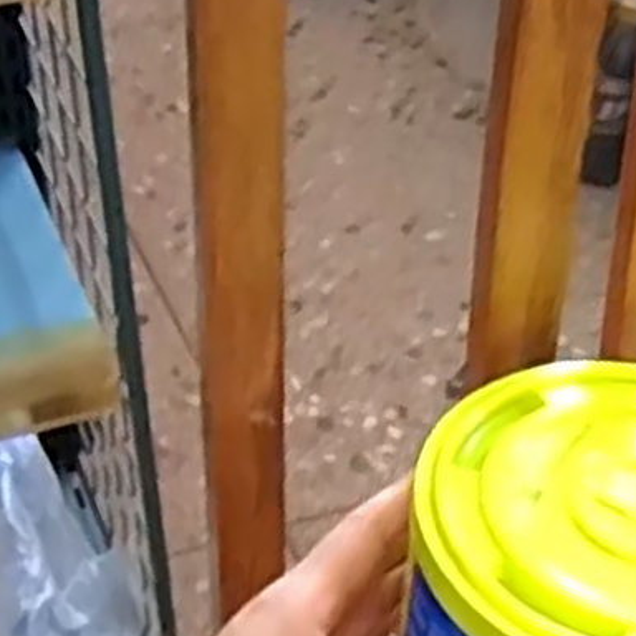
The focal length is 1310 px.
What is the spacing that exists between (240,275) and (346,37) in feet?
5.433

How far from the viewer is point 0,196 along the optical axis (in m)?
0.851

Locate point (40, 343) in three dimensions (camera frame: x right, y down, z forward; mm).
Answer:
(-151, 14, 705)

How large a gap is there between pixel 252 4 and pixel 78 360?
370 millimetres

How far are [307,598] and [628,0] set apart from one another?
1.318 meters

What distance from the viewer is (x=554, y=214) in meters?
0.449

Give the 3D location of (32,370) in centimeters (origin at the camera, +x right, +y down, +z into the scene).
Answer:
(-15.5, 2.8, 70.0)

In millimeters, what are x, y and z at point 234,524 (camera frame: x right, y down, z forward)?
(-32, 78, 492)

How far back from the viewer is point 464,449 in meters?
0.418

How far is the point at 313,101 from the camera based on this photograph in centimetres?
186.6

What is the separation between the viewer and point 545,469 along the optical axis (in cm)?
41.0

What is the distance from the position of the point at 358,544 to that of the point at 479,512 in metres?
0.057

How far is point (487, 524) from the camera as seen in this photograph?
388 mm

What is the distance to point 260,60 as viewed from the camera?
387 mm

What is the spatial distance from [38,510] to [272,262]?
1.730 feet

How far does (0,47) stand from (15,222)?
0.134 metres

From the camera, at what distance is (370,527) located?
0.436 metres

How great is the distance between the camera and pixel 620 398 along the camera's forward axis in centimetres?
43.3
